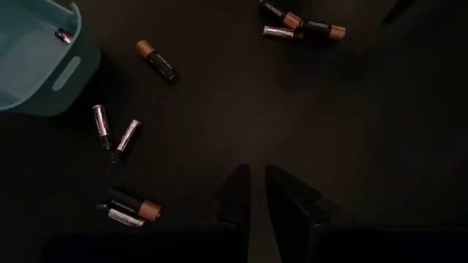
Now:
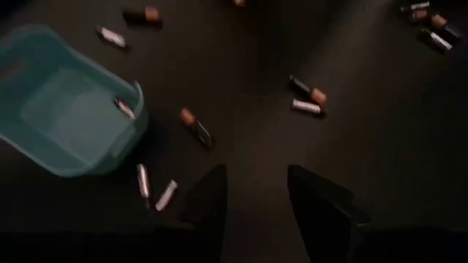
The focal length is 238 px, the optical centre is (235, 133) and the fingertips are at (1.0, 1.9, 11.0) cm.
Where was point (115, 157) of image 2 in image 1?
[56, 91]
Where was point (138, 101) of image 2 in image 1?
[77, 25]
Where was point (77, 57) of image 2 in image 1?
out of view
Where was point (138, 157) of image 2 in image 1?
[95, 98]
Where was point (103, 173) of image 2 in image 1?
[53, 115]
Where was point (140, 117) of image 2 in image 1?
[79, 44]
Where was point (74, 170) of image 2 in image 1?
[8, 107]
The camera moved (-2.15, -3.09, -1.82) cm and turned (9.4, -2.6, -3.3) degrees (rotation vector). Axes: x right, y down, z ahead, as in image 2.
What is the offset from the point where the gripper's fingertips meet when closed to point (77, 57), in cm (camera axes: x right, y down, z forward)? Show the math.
Match in image 1: out of view, so can't triangulate
Depth ≈ 25.9 cm
Right of the camera ≈ -17.5 cm
Down from the camera ≈ -8.4 cm
From the fingertips = (right, down, depth) - fingertips = (-17.5, -8.4, 25.9) - (1.0, 1.9, 11.0) = (-18.5, -10.3, 14.9) cm
Would the fingertips close on that exact spot? no
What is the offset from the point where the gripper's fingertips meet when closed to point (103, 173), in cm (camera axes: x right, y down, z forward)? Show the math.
Match in image 1: (53, 115)
Lens distortion: small
Without the rotation = (53, 115) rotated by (-9.4, 2.6, 3.3) degrees = (70, 144)
Disparity in x = 70 - 103 = -33 px
Pixels from centre = 70 - 235 = -165 px
Depth = (focal length × move right - pixels from centre × move ahead) / disparity = (238 × (-2.15) - (-165) × (-1.82)) / (-33) = (-511.7 - 300.3) / (-33) = -812 / (-33) = 24.6 cm
Right of the camera ≈ -13.8 cm
Down from the camera ≈ 4.2 cm
From the fingertips = (right, down, depth) - fingertips = (-13.8, 4.2, 24.6) - (1.0, 1.9, 11.0) = (-14.8, 2.3, 13.6) cm
Would the fingertips close on that exact spot? no
